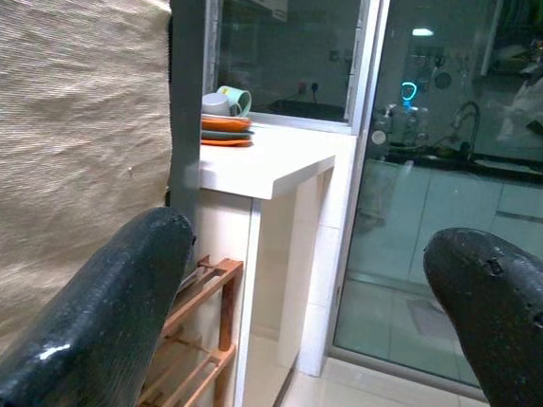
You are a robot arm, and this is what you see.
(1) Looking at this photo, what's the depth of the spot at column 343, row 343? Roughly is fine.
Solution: 1.31 m.
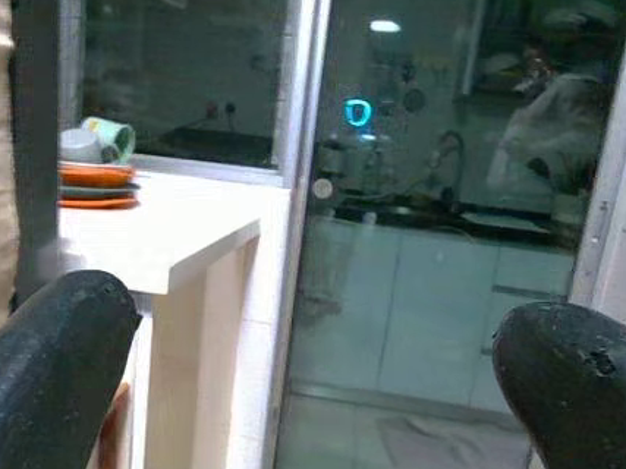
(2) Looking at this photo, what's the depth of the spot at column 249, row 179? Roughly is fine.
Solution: 1.13 m.
